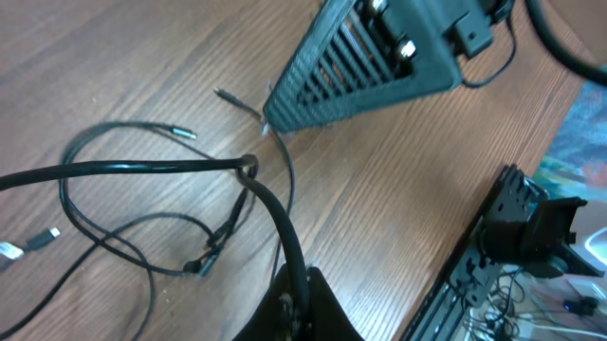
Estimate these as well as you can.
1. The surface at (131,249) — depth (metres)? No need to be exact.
0.35
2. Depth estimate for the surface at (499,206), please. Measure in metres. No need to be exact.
0.50
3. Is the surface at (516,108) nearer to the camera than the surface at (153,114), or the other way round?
surface at (153,114)
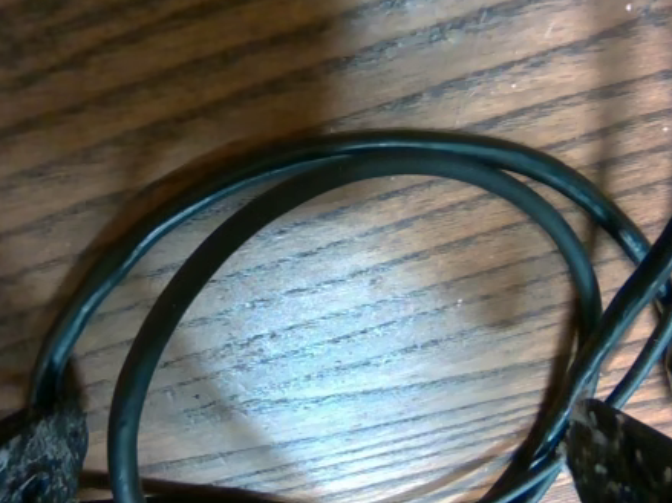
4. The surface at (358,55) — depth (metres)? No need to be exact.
0.08
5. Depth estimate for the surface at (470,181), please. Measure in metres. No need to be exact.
0.09
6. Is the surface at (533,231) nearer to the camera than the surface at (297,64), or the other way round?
surface at (297,64)
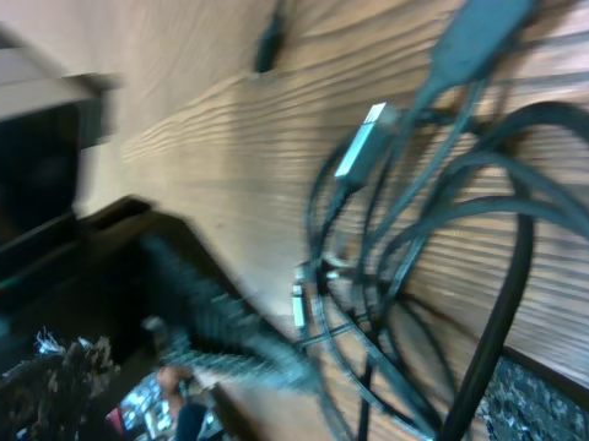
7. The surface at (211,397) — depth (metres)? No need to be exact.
0.51
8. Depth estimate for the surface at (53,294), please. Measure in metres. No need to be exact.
0.12
